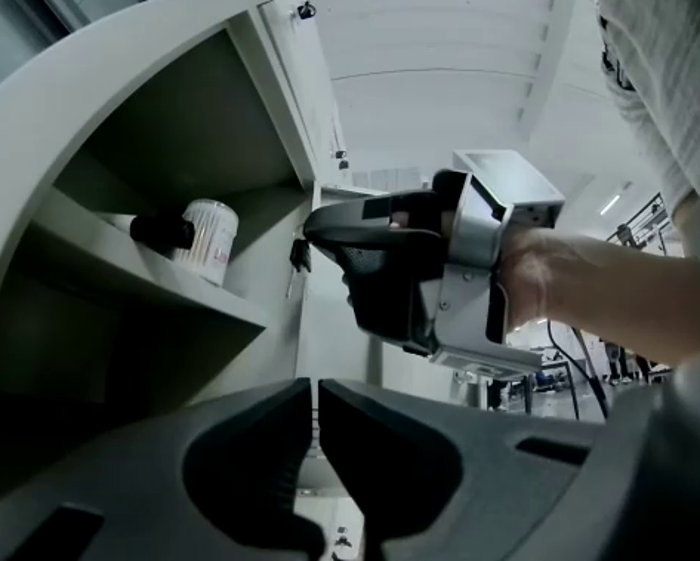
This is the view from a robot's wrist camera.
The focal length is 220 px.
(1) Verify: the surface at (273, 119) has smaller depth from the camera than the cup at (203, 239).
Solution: nope
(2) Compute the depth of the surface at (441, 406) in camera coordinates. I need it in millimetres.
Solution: It's about 69 mm away.
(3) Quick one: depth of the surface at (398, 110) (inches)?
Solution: Maybe 60.2 in.
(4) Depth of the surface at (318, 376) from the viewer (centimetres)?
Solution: It's 25.0 cm away.
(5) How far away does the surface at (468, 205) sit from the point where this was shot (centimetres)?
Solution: I'd estimate 12.2 cm.
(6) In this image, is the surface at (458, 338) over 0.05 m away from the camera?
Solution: yep
